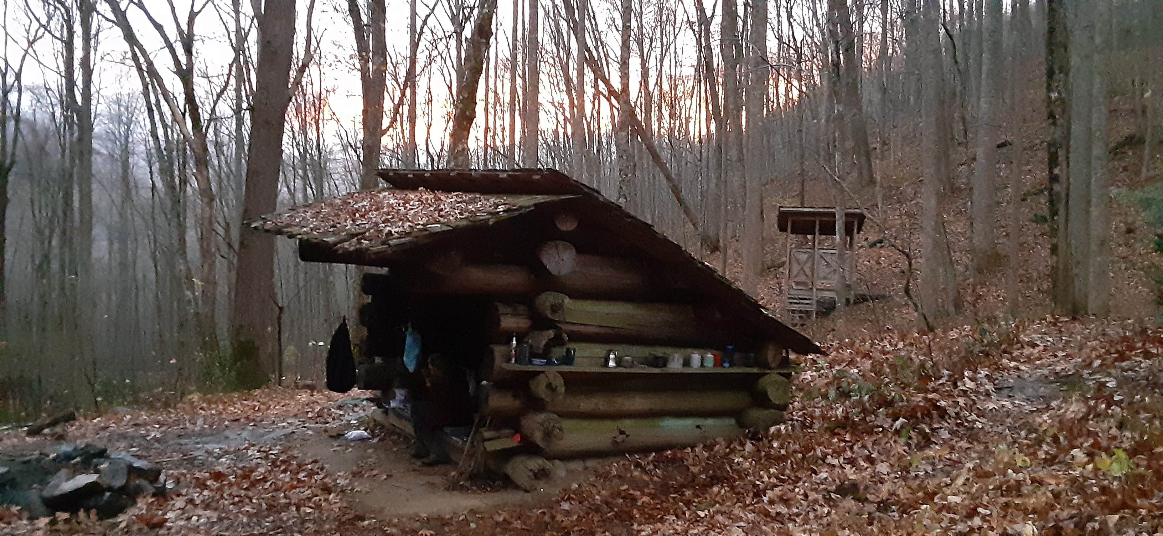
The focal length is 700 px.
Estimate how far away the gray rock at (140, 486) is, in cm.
630.9
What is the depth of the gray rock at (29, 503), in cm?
566.8
